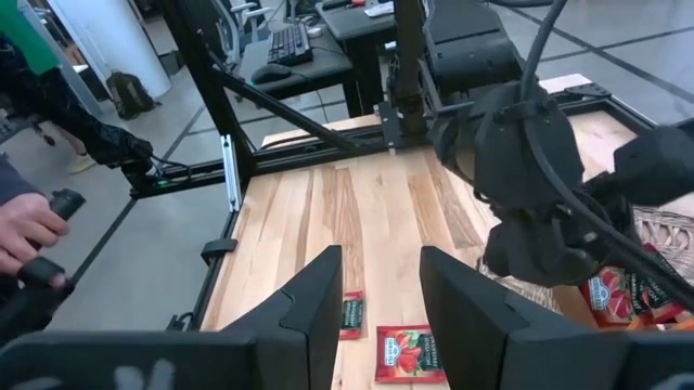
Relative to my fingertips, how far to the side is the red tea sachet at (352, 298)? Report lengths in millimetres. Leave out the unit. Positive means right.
-4
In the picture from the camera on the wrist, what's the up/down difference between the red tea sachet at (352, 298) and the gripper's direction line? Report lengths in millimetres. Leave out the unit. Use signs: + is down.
231
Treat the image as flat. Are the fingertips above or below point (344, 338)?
above
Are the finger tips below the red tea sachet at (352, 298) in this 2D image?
no
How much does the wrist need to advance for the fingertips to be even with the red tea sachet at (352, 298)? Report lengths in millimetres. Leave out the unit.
289
